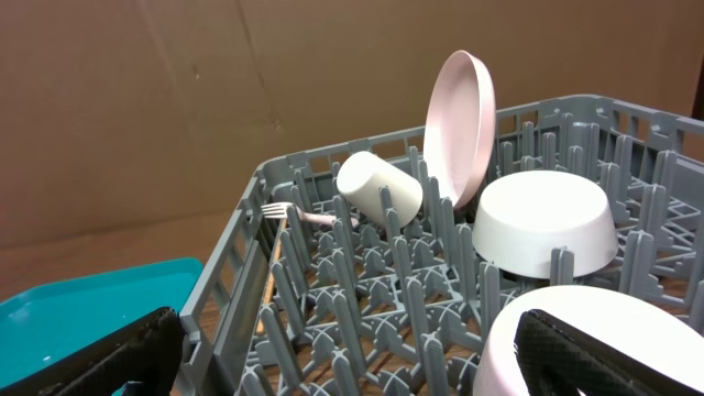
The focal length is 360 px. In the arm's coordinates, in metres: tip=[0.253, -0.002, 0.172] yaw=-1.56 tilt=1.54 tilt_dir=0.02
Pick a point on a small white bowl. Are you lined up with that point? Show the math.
Small white bowl: at (543, 212)
Where the gripper would land if lowered vertically: below the picture
Offset right in the picture ~ 0.139 m
Offset up in the picture ~ 0.183 m
Picture right, in the arm's axes = (cos(yaw), sin(yaw)) = (cos(-1.56), sin(-1.56)) = (0.011, -1.000)
Picture up, in the arm's axes = (-sin(yaw), cos(yaw)) = (1.000, 0.011)
Move = offset right * picture right + offset up * picture up = 0.139 * (0.011, -1.000) + 0.183 * (1.000, 0.011) = (0.185, -0.137) m
Goal = tip + move = (0.253, -0.002) + (0.185, -0.137) = (0.438, -0.139) m
Length of the move = sqrt(0.185**2 + (-0.137)**2) = 0.230 m
Lined up (within 0.02 m)? 0.230 >= 0.02, so no
